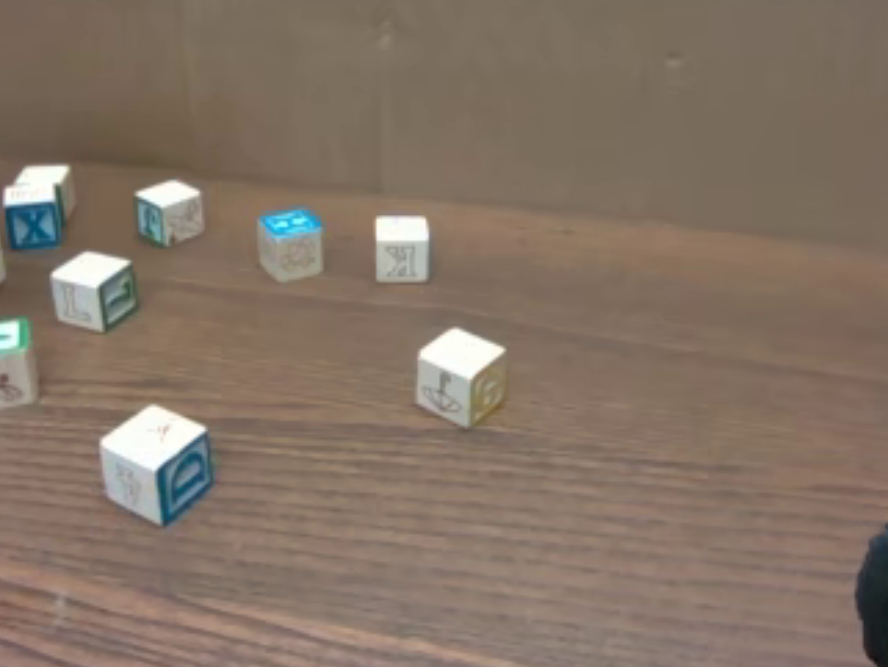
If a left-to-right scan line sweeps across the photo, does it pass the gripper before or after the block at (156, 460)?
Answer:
after
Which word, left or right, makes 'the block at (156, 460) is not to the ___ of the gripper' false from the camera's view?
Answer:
left
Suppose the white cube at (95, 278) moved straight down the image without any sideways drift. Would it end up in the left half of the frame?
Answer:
yes
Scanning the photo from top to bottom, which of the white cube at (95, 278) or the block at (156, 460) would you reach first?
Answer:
the white cube
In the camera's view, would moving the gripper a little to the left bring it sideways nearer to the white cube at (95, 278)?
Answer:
yes
